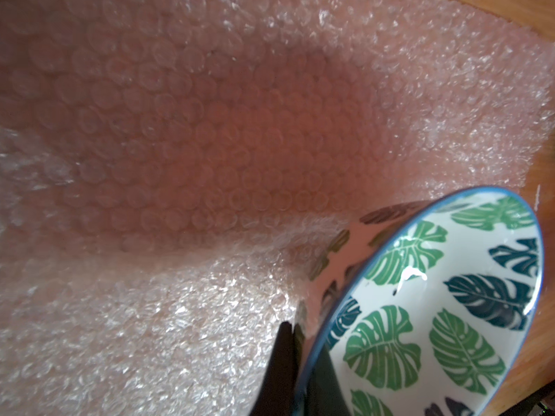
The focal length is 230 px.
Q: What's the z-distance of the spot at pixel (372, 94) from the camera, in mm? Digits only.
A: 132
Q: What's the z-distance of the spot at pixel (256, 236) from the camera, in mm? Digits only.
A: 132
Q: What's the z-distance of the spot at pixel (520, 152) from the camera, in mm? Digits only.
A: 189
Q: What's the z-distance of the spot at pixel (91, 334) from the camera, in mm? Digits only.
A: 119
